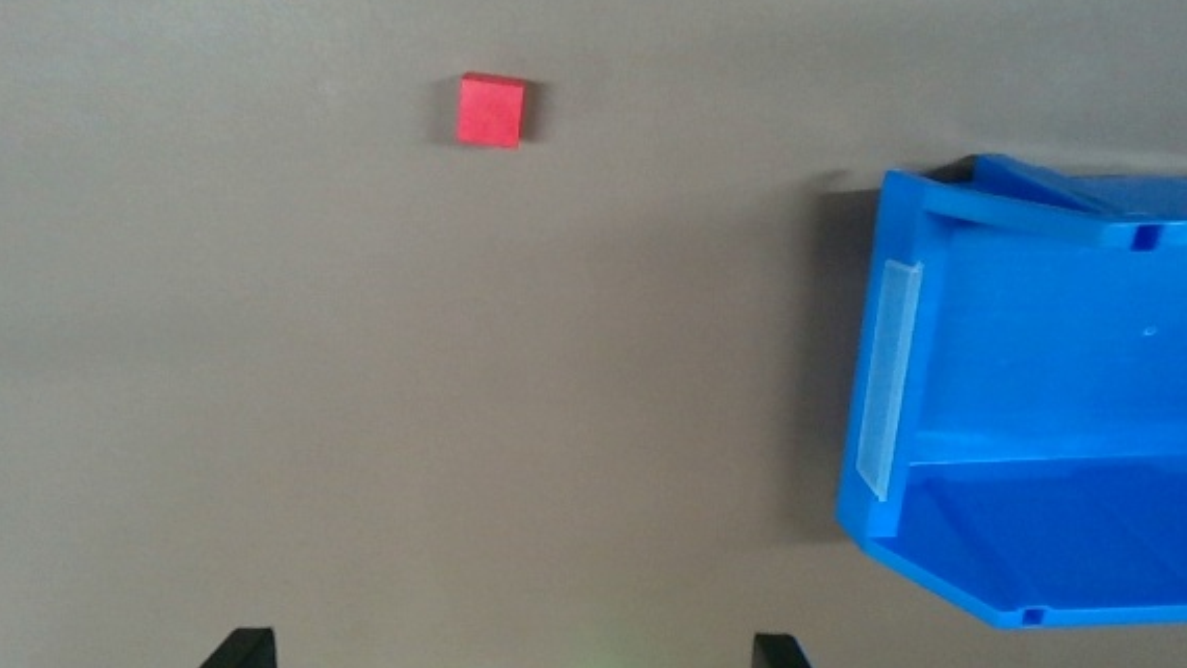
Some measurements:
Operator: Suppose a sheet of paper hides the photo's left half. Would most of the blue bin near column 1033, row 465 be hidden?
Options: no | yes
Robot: no
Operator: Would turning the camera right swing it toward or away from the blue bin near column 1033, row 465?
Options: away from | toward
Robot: toward
